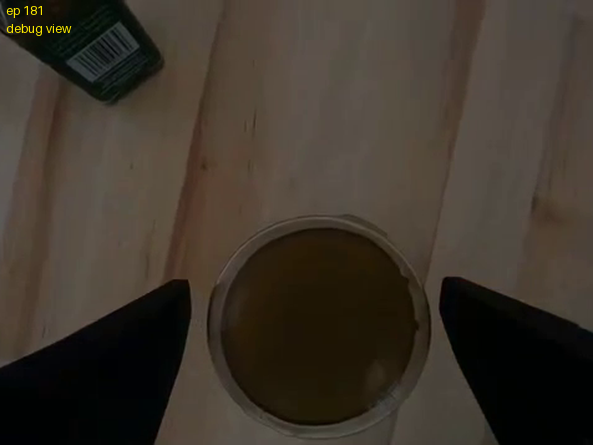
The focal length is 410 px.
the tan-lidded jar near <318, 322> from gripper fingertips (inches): 0.5
